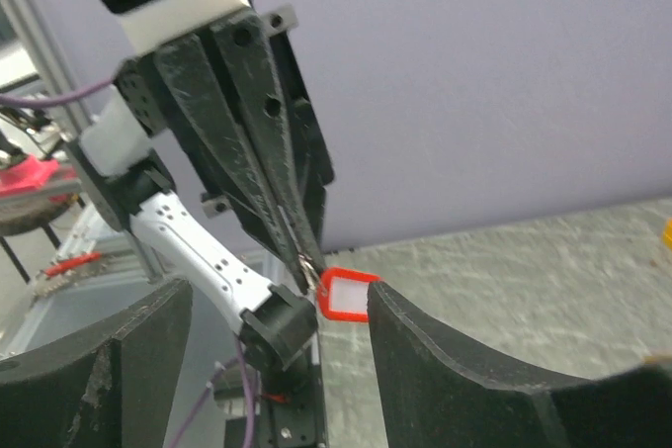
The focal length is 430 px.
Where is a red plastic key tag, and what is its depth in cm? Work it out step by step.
Position in the image: (345, 282)
Edges: (340, 321), (351, 270)
Apparent span = √((351 - 340)² + (321 - 270)²) = 52 px
Real span ≈ 2.1 cm
Distance = focal length · real span / apparent span = 430 · 2.1 / 52 = 17.4 cm
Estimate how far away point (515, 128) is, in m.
0.683
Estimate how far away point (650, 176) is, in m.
0.745
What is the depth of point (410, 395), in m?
0.093
